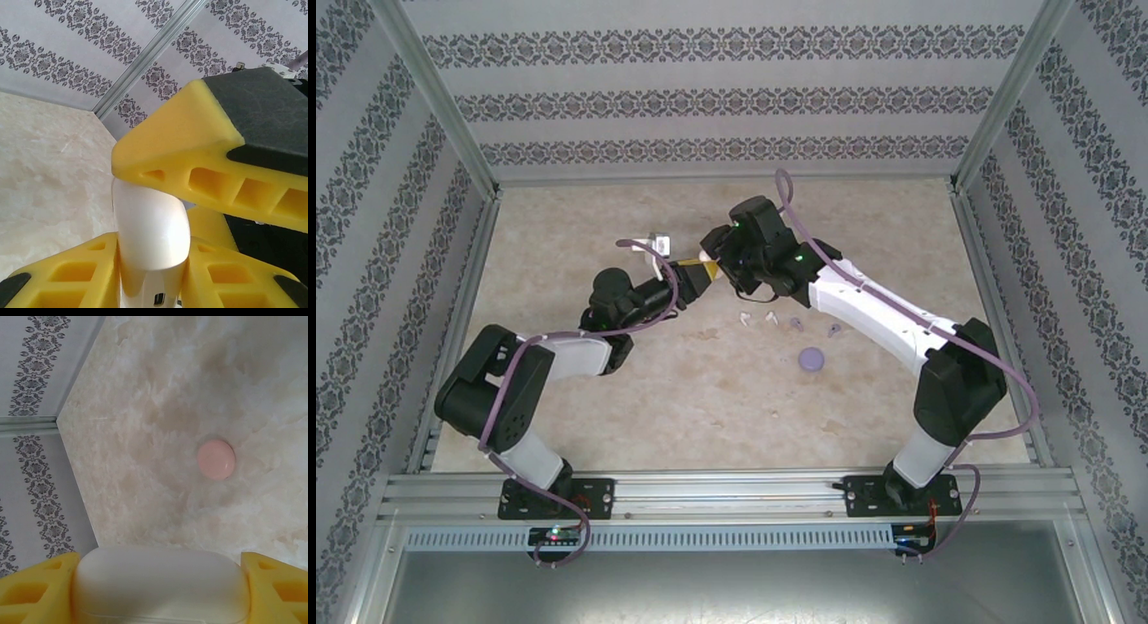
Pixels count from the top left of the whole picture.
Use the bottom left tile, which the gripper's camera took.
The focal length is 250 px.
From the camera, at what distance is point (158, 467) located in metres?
0.40

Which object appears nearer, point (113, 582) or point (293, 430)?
point (113, 582)

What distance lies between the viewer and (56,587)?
0.225 feet

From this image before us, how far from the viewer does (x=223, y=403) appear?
0.29m

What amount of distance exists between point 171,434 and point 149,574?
30.7 cm

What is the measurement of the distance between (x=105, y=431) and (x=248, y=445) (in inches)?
12.16

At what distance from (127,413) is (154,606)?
1.310 feet

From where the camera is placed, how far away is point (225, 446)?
28.7cm

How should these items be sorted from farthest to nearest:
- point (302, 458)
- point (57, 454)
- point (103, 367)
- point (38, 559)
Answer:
point (57, 454) > point (38, 559) > point (103, 367) > point (302, 458)

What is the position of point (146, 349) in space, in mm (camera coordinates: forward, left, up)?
(378, 11, 181)

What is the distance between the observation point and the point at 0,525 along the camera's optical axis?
23.32 inches

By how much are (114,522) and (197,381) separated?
13.74 inches

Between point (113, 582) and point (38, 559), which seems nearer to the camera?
point (113, 582)

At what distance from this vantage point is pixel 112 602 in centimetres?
7.1

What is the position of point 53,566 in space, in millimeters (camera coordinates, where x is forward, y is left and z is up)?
(80, 32, -31)

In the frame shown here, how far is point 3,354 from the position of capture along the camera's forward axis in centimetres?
48.7

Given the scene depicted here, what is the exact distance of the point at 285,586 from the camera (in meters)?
0.07

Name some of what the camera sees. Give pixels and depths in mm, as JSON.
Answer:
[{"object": "pink case", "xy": [216, 459], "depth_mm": 291}]
